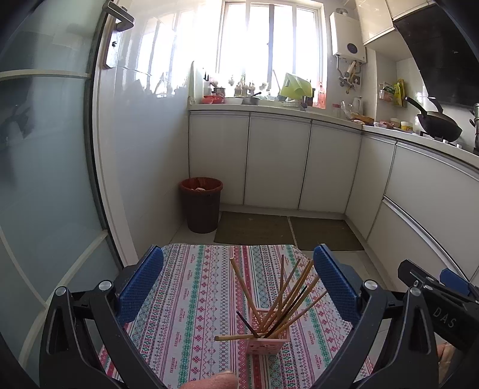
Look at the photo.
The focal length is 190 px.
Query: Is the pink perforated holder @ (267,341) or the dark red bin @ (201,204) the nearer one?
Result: the pink perforated holder
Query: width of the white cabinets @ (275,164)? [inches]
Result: 14.8 in
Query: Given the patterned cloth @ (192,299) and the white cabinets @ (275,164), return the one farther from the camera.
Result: the white cabinets
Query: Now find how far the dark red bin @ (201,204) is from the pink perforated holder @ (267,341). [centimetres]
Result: 83.7 cm
